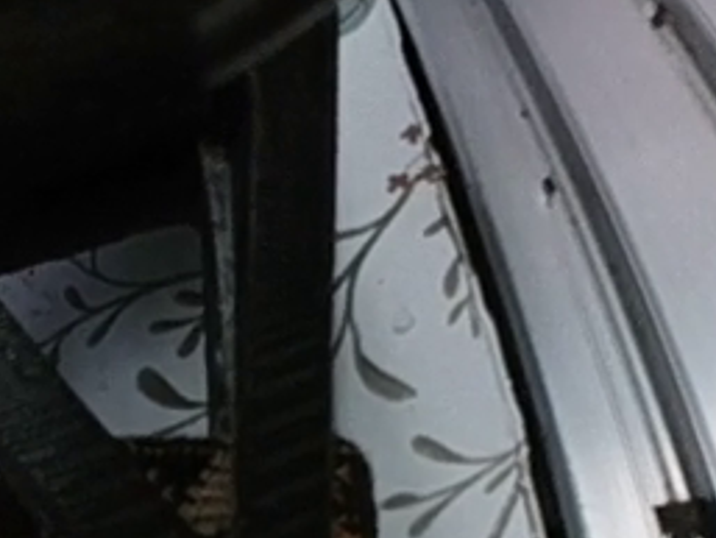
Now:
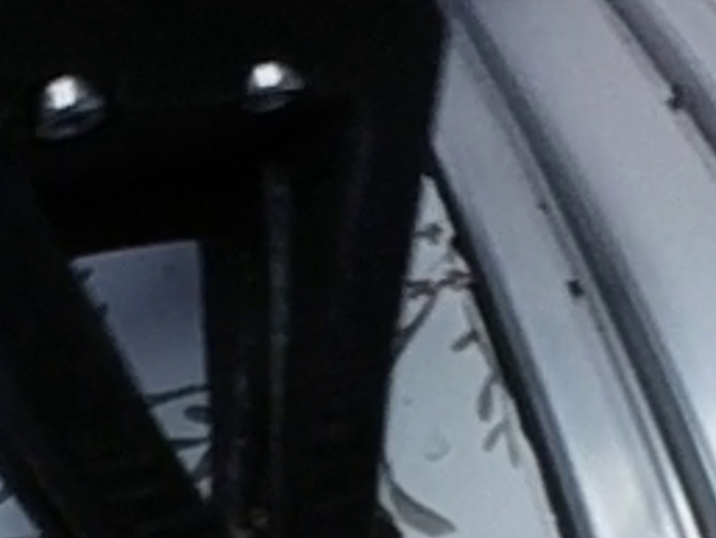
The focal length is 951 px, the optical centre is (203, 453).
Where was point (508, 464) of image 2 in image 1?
[469, 335]
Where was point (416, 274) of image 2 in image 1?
[395, 170]
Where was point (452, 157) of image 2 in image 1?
[433, 64]
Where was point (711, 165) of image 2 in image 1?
[683, 69]
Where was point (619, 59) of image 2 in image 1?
out of view
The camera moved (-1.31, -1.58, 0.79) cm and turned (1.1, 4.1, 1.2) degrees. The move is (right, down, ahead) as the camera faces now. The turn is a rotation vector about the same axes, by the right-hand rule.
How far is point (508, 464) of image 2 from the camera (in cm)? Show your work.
In image 1: (469, 335)
Lens distortion: too large to triangulate
Estimated depth ≈ 12.0 cm
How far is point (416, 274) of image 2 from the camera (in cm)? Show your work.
In image 1: (395, 170)
Lens distortion: too large to triangulate
Estimated depth ≈ 13.9 cm
